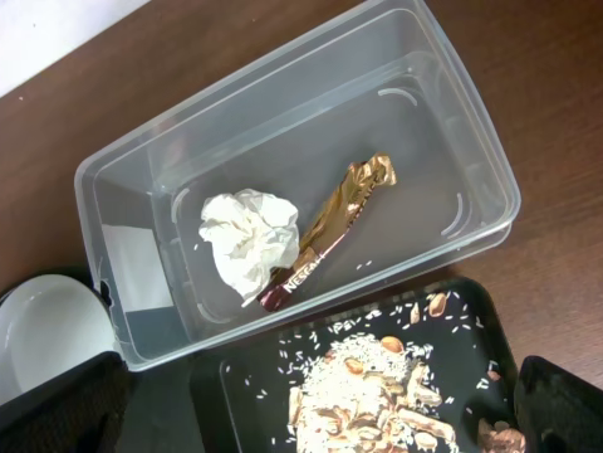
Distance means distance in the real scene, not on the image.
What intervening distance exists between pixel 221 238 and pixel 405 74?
22.4 centimetres

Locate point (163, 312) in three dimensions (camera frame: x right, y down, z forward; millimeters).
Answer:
(-128, 81, 387)

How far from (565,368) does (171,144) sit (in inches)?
14.93

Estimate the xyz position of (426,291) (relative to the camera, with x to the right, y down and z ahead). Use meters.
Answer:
(0.108, 0.056, 0.348)

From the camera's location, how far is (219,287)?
1.352ft

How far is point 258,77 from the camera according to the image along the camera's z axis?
0.326m

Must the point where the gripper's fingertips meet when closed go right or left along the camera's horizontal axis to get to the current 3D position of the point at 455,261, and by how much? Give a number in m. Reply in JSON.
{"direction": "right", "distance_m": 0.126}

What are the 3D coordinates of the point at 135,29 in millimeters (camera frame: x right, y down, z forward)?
(-200, -237, 497)

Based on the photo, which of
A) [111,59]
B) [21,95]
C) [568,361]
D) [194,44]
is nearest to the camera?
[568,361]

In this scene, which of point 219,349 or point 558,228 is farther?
point 219,349

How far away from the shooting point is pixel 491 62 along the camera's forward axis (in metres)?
0.355

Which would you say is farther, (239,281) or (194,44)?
(194,44)

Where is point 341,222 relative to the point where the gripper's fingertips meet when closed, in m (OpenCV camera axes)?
(0.031, -0.038, 0.261)

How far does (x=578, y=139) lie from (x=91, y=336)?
0.517m

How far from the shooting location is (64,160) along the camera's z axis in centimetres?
51.0

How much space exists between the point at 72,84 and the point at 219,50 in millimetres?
209

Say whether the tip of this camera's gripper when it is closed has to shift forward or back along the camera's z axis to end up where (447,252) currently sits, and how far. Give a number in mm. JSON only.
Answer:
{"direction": "forward", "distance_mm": 162}

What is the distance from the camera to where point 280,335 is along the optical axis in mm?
388

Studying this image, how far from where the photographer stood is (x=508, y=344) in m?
0.323

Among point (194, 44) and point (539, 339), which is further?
point (194, 44)

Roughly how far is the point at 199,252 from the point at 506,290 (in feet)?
0.959

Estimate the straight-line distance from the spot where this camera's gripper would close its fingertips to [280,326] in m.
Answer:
0.300

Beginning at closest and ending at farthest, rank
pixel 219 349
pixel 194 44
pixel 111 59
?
1. pixel 219 349
2. pixel 194 44
3. pixel 111 59

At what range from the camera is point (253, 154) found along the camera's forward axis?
0.418 meters

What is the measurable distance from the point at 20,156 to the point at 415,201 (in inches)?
19.66

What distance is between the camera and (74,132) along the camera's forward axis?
1.672 ft

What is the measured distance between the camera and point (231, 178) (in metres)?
0.423
